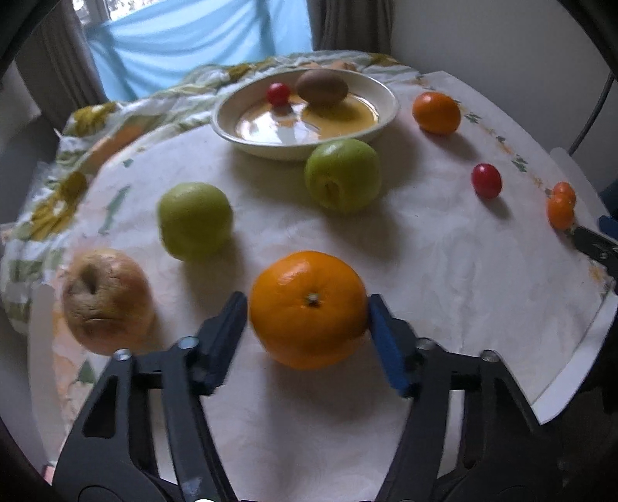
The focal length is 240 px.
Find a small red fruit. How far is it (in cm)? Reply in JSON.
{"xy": [486, 177], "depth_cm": 15.7}
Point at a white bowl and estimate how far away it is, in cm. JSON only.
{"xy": [228, 110], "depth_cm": 23.9}
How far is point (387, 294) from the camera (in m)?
0.138
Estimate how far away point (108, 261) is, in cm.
10.6
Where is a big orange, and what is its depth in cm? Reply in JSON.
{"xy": [308, 302], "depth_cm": 9.3}
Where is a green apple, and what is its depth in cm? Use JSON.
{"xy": [342, 170], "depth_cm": 14.1}
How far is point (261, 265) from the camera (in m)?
0.156
